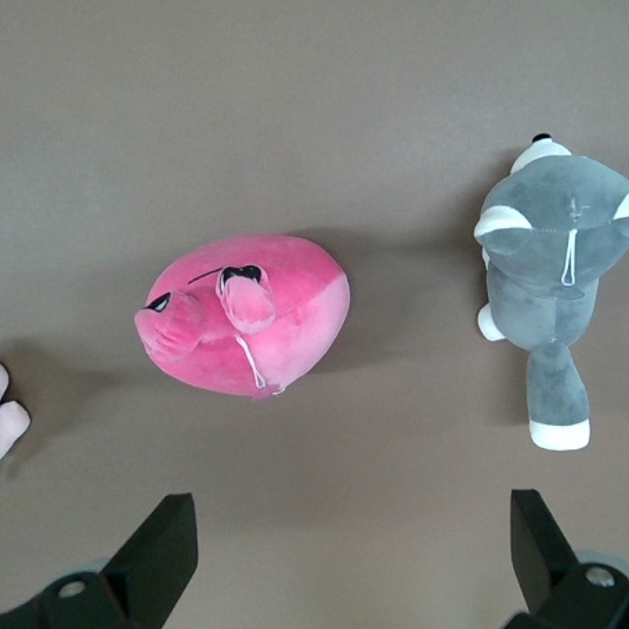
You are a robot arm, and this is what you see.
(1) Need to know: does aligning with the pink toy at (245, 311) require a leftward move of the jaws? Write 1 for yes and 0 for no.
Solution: 1
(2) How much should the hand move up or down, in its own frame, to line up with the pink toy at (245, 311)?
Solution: Go 0.032 m up.
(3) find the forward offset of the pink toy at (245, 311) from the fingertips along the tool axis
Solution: About 0.213 m along the axis.
